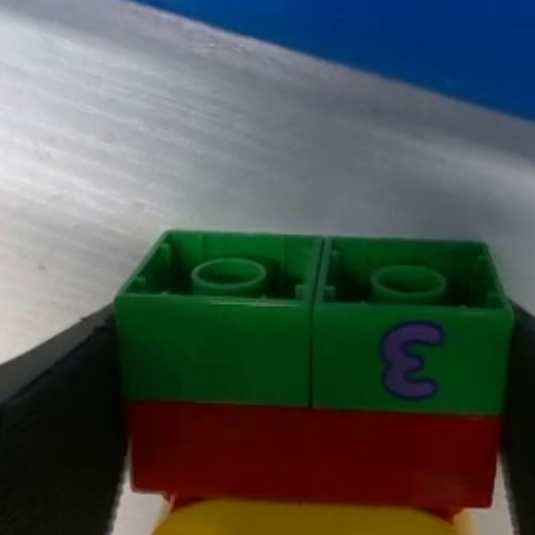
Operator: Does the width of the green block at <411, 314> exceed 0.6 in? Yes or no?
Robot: yes
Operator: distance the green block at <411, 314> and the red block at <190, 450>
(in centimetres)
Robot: 4.5 cm
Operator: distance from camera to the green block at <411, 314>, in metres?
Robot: 0.120 m
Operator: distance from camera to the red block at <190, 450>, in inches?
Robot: 5.0 in
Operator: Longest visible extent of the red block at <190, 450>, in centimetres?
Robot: 6.1 cm
